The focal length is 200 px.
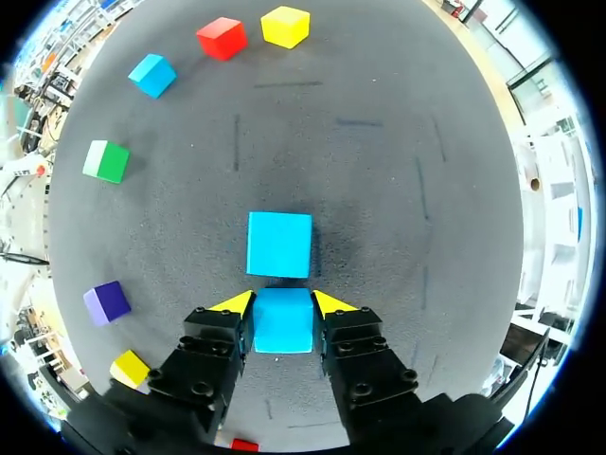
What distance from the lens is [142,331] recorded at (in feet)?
0.387

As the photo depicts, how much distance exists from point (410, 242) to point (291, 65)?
0.160 metres

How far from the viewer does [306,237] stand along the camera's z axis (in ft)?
0.295

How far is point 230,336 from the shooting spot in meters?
0.063

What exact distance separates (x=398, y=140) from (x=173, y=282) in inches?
7.43

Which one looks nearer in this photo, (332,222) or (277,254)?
(277,254)

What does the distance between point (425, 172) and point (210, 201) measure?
0.499 ft

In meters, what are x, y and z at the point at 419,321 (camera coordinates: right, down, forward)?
(0.099, 0.077, 0.116)

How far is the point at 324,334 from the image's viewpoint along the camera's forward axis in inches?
2.77

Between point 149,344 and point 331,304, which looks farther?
point 149,344

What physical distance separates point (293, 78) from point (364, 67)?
0.208 feet

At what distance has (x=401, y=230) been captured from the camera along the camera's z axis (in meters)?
0.119

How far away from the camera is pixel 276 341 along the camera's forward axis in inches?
3.46

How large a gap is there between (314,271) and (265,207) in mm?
49

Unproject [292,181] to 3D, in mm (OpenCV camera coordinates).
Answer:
(1, -24, 121)

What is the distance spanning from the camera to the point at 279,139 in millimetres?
122

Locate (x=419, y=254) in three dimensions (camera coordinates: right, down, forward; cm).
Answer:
(9.0, 2.3, 11.8)

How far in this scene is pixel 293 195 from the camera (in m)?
0.121

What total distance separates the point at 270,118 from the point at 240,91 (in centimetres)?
3.7

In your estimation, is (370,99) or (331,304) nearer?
(331,304)

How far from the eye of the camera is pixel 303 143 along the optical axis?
12.2 centimetres
